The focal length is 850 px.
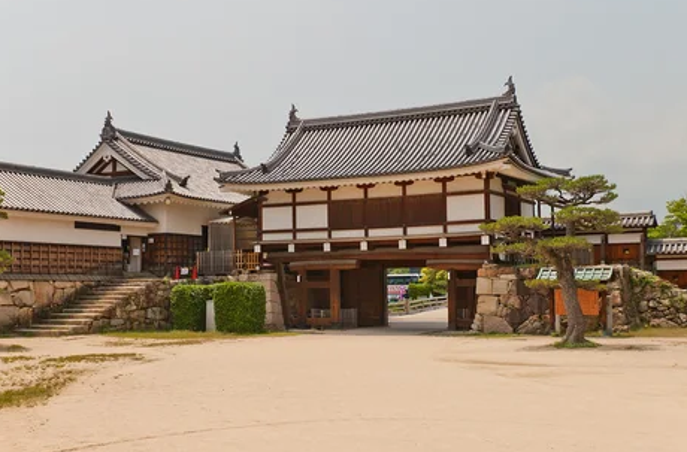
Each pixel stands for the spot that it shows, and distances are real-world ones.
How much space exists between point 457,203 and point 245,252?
400 inches

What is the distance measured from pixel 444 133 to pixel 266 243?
351 inches

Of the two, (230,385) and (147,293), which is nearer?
(230,385)

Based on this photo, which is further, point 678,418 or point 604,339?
point 604,339

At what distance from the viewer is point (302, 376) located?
17.6 m

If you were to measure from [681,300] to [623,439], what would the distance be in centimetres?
2311

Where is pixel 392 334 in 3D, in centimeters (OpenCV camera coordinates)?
(181, 407, 3202)

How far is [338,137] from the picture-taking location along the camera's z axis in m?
38.6

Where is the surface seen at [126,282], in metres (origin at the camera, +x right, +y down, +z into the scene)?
(-9.28, 2.43, 36.13)

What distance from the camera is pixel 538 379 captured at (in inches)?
663

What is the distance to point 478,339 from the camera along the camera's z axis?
94.4 feet

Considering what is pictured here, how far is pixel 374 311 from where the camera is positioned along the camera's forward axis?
3833 centimetres

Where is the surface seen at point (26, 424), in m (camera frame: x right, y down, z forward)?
(-4.48, 2.81, 11.95)

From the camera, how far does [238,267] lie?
37588 millimetres

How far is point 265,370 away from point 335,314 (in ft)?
54.9

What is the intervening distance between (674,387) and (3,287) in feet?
81.7

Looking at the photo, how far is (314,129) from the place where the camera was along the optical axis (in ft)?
131

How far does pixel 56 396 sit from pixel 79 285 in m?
21.5

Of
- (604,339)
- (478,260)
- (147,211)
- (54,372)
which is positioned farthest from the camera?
(147,211)

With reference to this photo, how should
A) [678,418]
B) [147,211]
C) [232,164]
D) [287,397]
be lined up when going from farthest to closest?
[232,164], [147,211], [287,397], [678,418]

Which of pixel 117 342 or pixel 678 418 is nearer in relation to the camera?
pixel 678 418

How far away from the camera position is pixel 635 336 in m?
28.4

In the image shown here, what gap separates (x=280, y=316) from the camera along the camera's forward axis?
35558 mm
